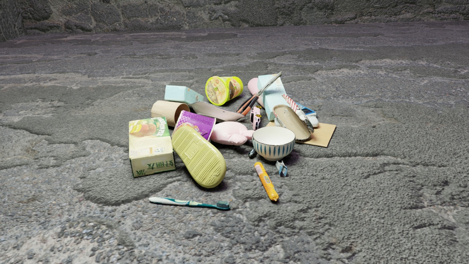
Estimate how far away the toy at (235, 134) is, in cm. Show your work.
Edges: (212, 131), (252, 135)
Real size across the line of sight ≈ 11.7 cm
Size in pixels = sqrt((252 - 212)^2 + (135 - 131)^2) = 40 px
Focal length ≈ 340 px
Depth = focal length * real size / size in pixels = 340 * 11.7 / 40 = 99.4 cm
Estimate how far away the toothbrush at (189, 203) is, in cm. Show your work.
Edges: (149, 200), (229, 205)
Real size across the line of sight ≈ 18.0 cm
Size in pixels = sqrt((229 - 149)^2 + (205 - 200)^2) = 80 px
Depth = focal length * real size / size in pixels = 340 * 18.0 / 80 = 76.5 cm
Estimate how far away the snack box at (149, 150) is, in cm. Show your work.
Edges: (144, 118), (154, 173)
Real size across the line of sight ≈ 15.9 cm
Size in pixels = sqrt((154 - 144)^2 + (173 - 118)^2) = 56 px
Depth = focal length * real size / size in pixels = 340 * 15.9 / 56 = 96.5 cm
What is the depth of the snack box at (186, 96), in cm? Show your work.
Edges: (165, 91), (203, 99)
Real size across the line of sight ≈ 13.9 cm
Size in pixels = sqrt((203 - 165)^2 + (99 - 91)^2) = 39 px
Depth = focal length * real size / size in pixels = 340 * 13.9 / 39 = 121.2 cm
